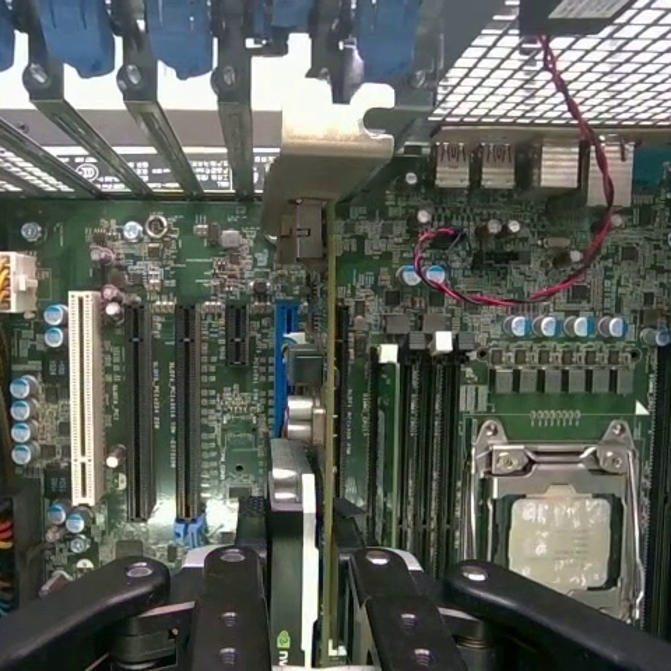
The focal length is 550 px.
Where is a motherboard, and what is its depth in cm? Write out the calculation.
Location: (496, 427)
Opposite edges: (12, 350), (659, 399)
Span in the image = sqrt((659 - 12)^2 + (399 - 350)^2) = 649 px
Actual span: about 27.6 cm
Depth = focal length * actual span / span in the image = 550 * 27.6 / 649 = 23.4 cm
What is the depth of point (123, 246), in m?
0.227
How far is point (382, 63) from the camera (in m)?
0.109
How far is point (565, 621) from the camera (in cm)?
8.7
